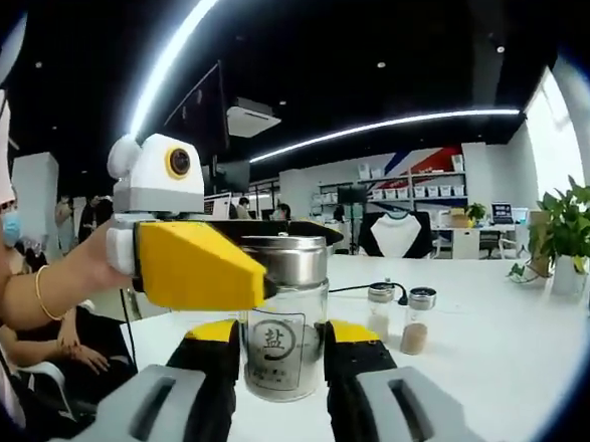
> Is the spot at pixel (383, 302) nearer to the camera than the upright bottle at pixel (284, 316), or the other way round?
The upright bottle at pixel (284, 316).
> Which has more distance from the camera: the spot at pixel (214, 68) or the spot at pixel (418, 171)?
The spot at pixel (418, 171).
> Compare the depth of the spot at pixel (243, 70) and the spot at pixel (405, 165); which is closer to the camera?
The spot at pixel (243, 70).
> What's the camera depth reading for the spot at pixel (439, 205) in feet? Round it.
13 ft.
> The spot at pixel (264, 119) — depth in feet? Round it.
10 ft.
